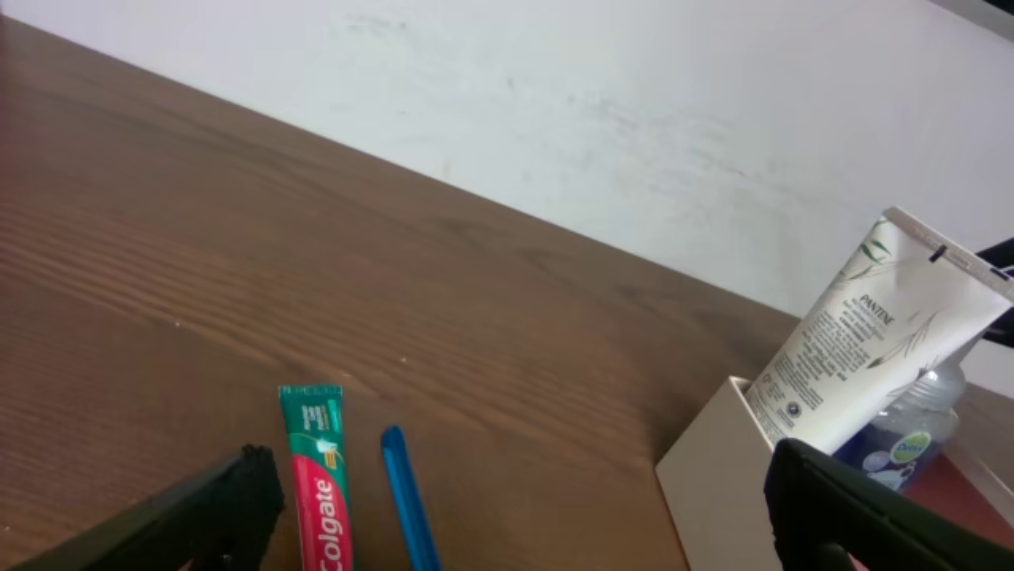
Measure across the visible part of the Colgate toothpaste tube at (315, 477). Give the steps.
Physical size: about 2.4 cm
Opposite edges: (294, 479), (346, 476)
Size in pixels = sqrt((346 - 294)^2 + (479 - 476)^2) = 52 px
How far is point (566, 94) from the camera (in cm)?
55.3
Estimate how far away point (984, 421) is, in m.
0.637
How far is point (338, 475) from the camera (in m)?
0.248
